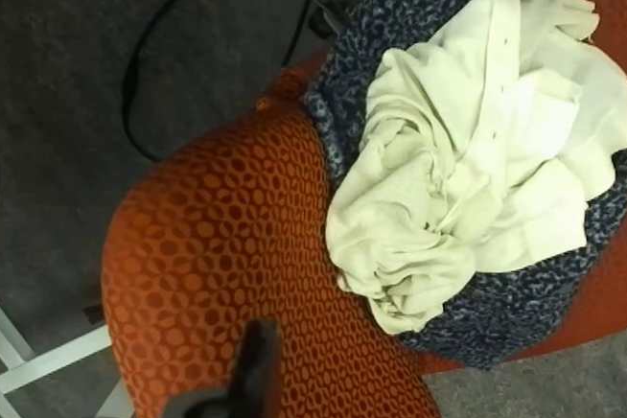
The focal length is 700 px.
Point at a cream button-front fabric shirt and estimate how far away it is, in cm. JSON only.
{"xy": [503, 111], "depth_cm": 69.3}
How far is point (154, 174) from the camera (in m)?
0.538
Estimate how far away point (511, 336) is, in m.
0.898
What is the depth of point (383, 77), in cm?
70.5
